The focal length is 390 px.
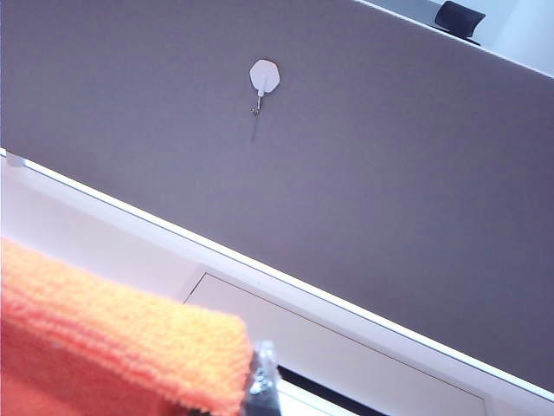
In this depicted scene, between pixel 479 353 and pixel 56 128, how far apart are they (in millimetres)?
607

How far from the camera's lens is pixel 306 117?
0.41 metres

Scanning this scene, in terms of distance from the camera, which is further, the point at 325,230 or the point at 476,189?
the point at 325,230

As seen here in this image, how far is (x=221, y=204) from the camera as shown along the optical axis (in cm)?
49.2

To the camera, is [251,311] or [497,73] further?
[251,311]

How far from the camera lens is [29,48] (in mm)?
448

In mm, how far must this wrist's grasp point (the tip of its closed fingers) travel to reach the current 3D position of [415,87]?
338

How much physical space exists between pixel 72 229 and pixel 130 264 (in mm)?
90

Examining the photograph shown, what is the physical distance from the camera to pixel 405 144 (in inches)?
15.59

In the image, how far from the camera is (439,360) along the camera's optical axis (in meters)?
0.51

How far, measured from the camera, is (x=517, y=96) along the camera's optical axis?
35.1cm

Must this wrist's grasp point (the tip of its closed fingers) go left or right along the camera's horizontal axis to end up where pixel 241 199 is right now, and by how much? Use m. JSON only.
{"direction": "left", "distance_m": 0.041}

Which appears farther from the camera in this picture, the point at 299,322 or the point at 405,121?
the point at 299,322

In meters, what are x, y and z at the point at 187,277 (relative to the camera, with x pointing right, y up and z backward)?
(-0.118, -0.089, -0.492)

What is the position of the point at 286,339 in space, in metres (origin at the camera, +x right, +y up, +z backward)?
(0.005, -0.156, -0.464)

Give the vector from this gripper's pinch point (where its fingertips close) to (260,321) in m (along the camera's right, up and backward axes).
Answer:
(-0.016, -0.101, -0.376)

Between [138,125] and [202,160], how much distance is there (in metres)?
0.09

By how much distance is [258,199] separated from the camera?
0.47 m

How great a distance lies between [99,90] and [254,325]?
0.32m

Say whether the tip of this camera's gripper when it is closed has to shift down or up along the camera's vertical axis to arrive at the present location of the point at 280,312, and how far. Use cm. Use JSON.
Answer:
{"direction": "down", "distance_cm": 9.5}

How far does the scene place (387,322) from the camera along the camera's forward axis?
0.53 metres

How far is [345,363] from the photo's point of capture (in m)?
0.46

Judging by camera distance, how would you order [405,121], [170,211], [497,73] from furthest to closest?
1. [170,211]
2. [405,121]
3. [497,73]

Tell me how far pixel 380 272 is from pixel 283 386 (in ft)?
0.57

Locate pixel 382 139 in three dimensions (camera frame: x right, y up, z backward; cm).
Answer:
(10.2, 6.8, -39.9)

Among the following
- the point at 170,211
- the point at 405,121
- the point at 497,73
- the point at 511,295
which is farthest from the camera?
the point at 170,211

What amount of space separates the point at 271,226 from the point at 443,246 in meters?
0.20
